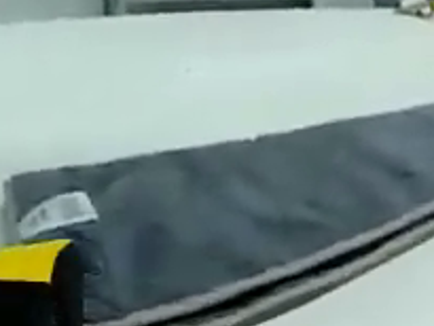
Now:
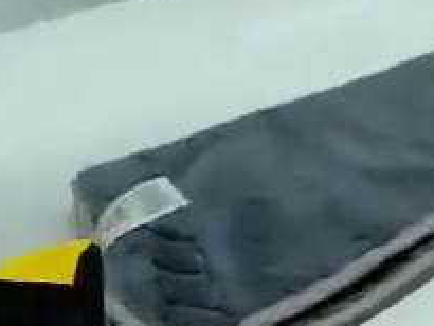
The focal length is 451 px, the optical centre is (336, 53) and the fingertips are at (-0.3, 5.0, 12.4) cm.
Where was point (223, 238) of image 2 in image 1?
[123, 250]
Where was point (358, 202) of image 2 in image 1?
[241, 240]
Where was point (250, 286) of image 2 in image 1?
[137, 291]
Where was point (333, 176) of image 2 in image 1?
[226, 216]
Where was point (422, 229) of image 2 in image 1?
[286, 270]
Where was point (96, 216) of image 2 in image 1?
[21, 215]
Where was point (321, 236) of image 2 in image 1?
[203, 262]
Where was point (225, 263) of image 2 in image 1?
[120, 269]
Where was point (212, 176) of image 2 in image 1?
[127, 201]
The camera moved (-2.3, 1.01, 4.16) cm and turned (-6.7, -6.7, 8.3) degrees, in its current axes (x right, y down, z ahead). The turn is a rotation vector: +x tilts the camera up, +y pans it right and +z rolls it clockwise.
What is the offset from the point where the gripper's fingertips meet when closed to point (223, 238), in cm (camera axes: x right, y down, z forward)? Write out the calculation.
In image 1: (123, 250)
Lens distortion: too large to triangulate
Depth ≈ 19.2 cm
Right of the camera ≈ -5.2 cm
Down from the camera ≈ 8.6 cm
Offset = (right, down, depth) - fingertips = (-5.2, 8.6, 19.2) - (-0.3, 5.0, 12.4) = (-4.9, 3.6, 6.8) cm
Is that point where the fingertips would close? no
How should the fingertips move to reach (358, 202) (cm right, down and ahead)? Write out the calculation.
In image 1: (241, 240)
Lens distortion: too large to triangulate
Depth ≈ 21.8 cm
Right of the camera ≈ 1.1 cm
Down from the camera ≈ 7.5 cm
Offset = (right, down, depth) - fingertips = (1.1, 7.5, 21.8) - (-0.3, 5.0, 12.4) = (1.4, 2.5, 9.4) cm
Is that point where the fingertips would close? no
